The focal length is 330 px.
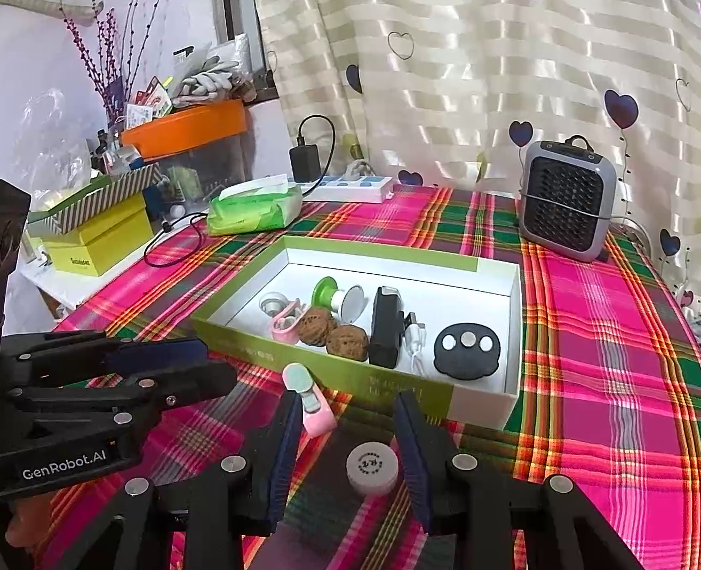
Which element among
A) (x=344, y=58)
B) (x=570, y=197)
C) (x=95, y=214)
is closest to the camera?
(x=570, y=197)

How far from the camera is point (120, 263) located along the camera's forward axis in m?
0.470

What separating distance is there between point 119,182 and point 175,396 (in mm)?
499

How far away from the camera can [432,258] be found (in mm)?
297

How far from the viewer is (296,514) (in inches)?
5.69

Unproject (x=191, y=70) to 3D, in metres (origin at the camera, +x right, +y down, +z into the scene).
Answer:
(-0.306, -0.431, 0.488)

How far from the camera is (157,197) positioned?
0.625m

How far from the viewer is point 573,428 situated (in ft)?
0.535

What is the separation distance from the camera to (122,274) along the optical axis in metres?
0.426

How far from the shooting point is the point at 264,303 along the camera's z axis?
0.278 m

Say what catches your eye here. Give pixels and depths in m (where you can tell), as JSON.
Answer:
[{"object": "heart-printed curtain", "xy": [454, 66], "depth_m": 0.439}, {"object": "grey heater", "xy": [568, 200], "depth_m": 0.312}, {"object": "pink clip", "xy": [308, 397]}]

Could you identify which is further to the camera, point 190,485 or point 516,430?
point 516,430

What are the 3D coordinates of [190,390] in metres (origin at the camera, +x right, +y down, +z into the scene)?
(-0.071, 0.046, 0.128)

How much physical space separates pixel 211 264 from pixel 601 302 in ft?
1.519

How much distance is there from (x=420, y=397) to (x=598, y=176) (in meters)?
0.312

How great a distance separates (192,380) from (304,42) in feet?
1.980

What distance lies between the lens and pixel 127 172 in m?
0.557

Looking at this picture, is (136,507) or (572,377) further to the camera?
(572,377)
